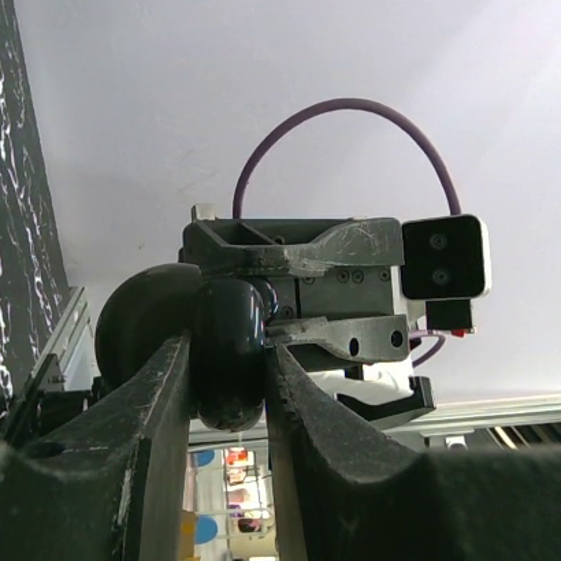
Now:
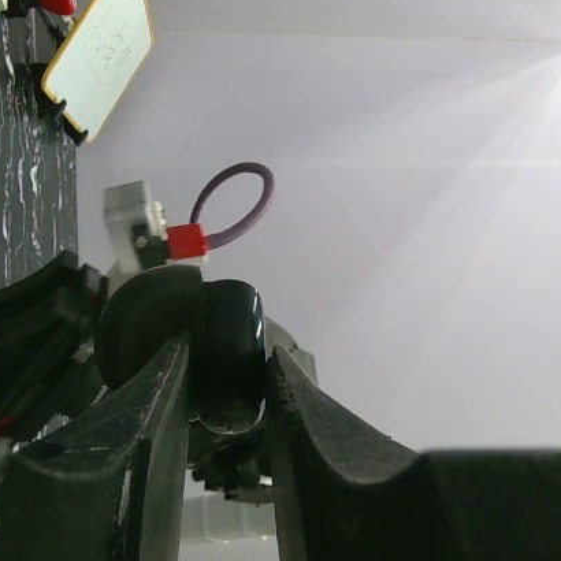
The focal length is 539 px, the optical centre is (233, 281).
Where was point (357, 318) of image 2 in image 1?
[393, 136]
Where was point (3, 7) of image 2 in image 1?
out of view
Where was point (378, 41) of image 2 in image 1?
out of view
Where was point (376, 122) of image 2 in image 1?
out of view
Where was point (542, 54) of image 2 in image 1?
out of view
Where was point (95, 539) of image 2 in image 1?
on the gripper
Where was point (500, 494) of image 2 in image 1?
on the gripper
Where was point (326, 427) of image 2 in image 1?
on the gripper
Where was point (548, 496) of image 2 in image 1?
on the gripper
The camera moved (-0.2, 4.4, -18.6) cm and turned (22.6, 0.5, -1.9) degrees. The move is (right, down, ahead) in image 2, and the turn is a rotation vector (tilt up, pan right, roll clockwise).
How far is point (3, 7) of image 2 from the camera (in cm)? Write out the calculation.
In image 1: out of view, so can't triangulate
Depth by eye ≈ 48.8 cm
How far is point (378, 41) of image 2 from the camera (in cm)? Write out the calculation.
In image 1: out of view, so can't triangulate
Depth by eye ≈ 100.5 cm
